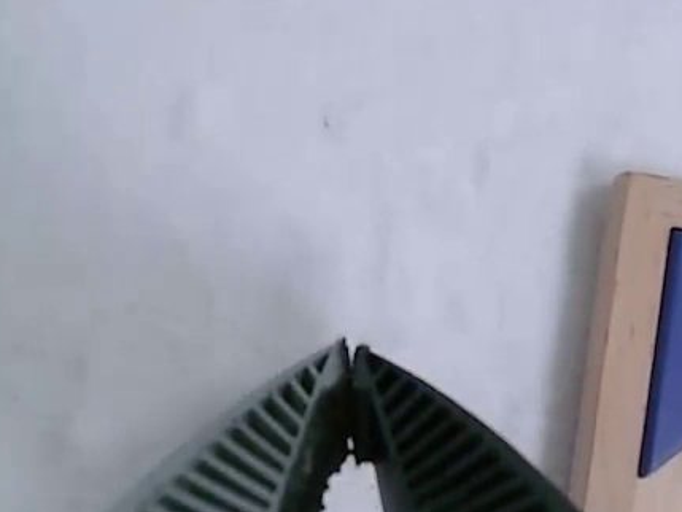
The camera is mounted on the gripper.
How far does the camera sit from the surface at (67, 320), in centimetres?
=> The camera is 14.5 centimetres from the surface at (67, 320).
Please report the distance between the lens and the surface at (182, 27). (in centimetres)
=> Around 14.6 centimetres.
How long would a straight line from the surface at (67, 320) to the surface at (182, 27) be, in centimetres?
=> That's roughly 6.2 centimetres.
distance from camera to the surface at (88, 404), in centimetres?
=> About 14.5 centimetres.
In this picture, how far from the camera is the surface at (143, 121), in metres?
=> It's roughly 0.146 metres from the lens.
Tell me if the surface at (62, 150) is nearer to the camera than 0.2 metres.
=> Yes
